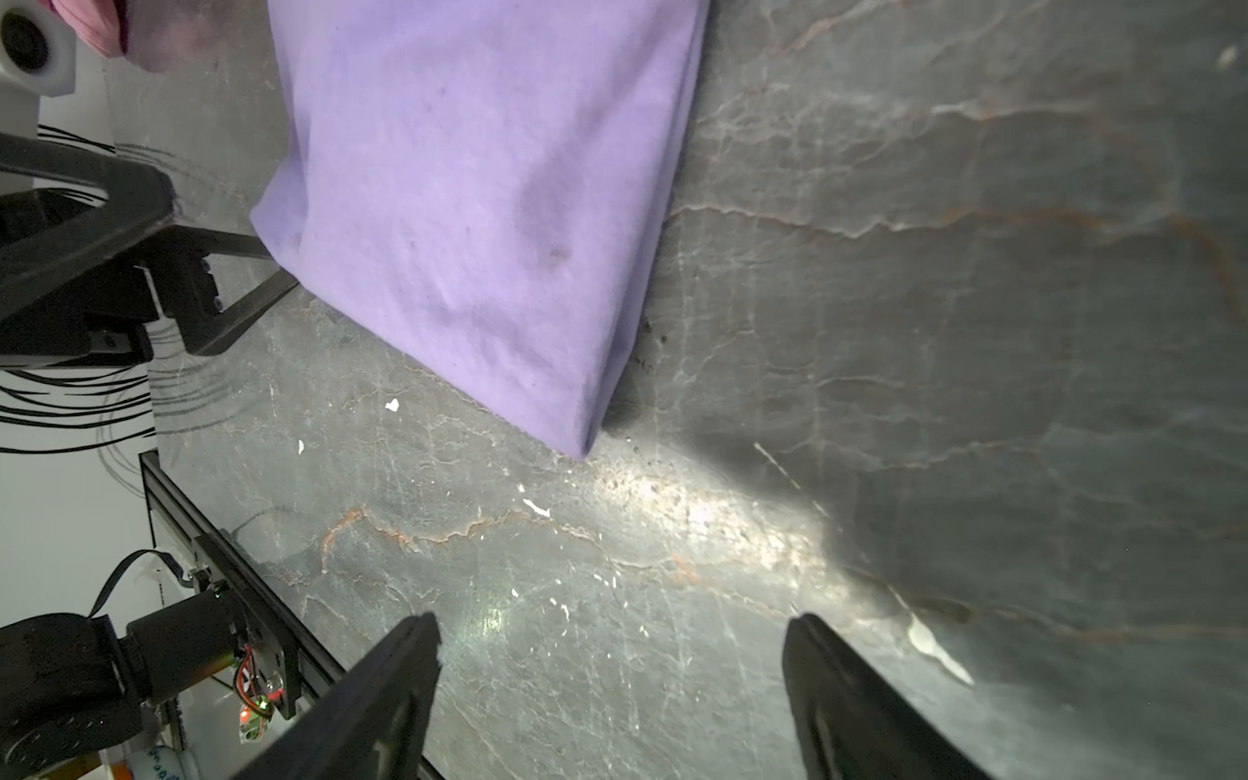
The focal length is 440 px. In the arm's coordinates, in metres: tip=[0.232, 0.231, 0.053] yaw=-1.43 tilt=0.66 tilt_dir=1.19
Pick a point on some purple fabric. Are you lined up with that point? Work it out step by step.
Purple fabric: pixel (461, 209)
Where the gripper would land if lowered vertically: (697, 547)
Gap right in the picture ~ -0.062 m
Gap up in the picture ~ 0.092 m
Picture right, in the arm's axes = (cos(yaw), sin(yaw)) = (cos(-1.43), sin(-1.43)) = (0.140, -0.990)
Picture up, in the arm's axes = (-sin(yaw), cos(yaw)) = (0.990, 0.140)
Move = gap right * picture right + gap up * picture up = -0.062 * (0.140, -0.990) + 0.092 * (0.990, 0.140) = (0.082, 0.074) m
Goal = tip + move = (0.232, 0.231) + (0.082, 0.074) = (0.314, 0.305) m
Length of the move = sqrt(0.082**2 + 0.074**2) = 0.110 m
Lined up (within 0.02 m)? 0.110 >= 0.02, so no
